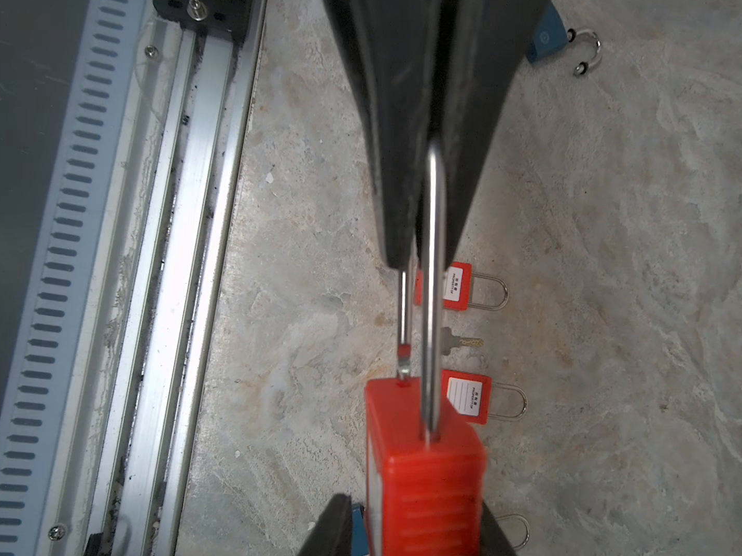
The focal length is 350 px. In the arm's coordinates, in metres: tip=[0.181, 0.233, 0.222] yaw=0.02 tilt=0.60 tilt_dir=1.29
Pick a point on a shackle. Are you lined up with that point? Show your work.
Shackle: pixel (432, 281)
Spot straight below the gripper: (393, 515)
Error right in the picture ≈ 0.000 m
Error up in the picture ≈ 0.053 m
Picture right, in the arm's axes = (cos(yaw), sin(yaw)) = (cos(0.02), sin(0.02)) = (1.000, 0.020)
Picture up, in the arm's axes = (-sin(yaw), cos(yaw)) = (-0.020, 1.000)
Move = error right × picture right + error up × picture up = 0.000 × (1.000, 0.020) + 0.053 × (-0.020, 1.000) = (-0.001, 0.053) m
New position = tip + move = (0.181, 0.233) + (-0.001, 0.053) = (0.180, 0.286) m
Length of the move = √((-0.001)² + 0.053²) = 0.053 m
Lined up (within 0.02 m)? 0.053 ≥ 0.02, so no
